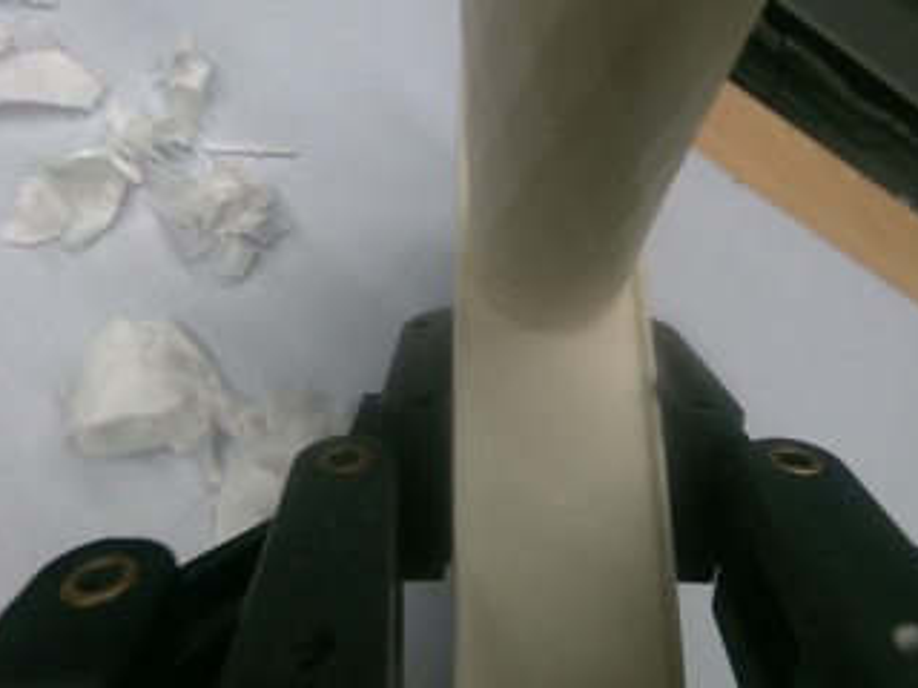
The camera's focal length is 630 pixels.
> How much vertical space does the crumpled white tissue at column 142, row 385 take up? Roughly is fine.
2 centimetres
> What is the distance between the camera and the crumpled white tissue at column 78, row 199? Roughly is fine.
17 centimetres
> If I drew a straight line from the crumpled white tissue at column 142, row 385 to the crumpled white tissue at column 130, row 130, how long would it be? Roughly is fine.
9 centimetres
